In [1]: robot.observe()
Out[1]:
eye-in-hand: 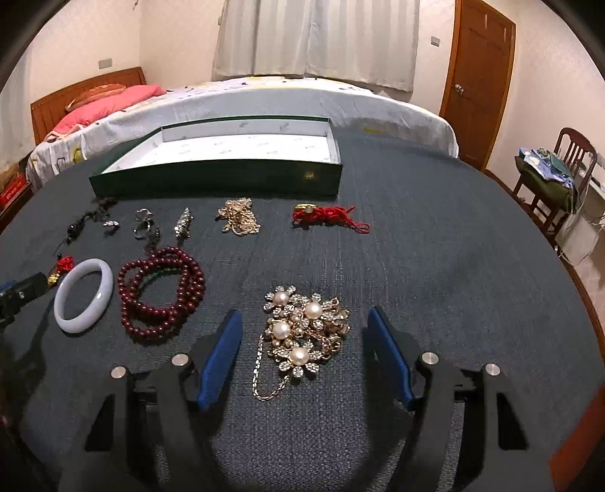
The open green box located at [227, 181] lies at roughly 0.21 metres from the camera.
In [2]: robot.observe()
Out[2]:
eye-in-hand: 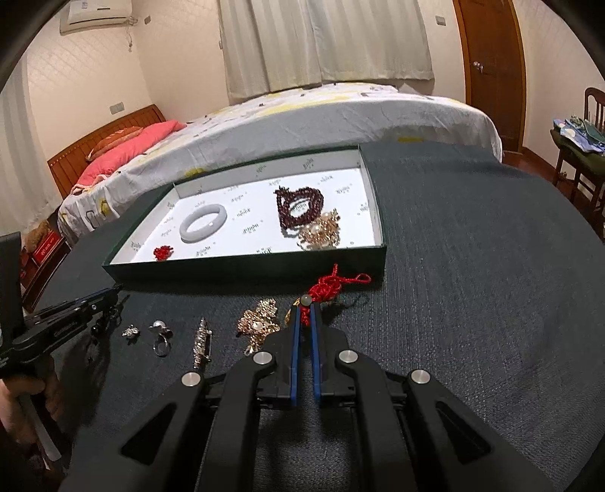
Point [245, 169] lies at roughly 0.33 metres from the camera.
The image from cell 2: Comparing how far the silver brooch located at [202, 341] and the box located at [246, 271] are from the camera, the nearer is the silver brooch.
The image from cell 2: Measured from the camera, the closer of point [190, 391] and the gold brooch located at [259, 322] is point [190, 391].
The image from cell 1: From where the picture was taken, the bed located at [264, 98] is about 0.50 metres away.
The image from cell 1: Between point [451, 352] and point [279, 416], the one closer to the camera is point [279, 416].
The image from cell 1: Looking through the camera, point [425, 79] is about 1.39 metres away.
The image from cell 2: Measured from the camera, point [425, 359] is 0.12 metres away.
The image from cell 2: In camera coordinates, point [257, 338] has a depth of 0.15 metres.
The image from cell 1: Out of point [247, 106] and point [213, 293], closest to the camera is point [213, 293].
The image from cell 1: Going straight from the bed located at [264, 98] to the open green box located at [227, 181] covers 0.45 metres.
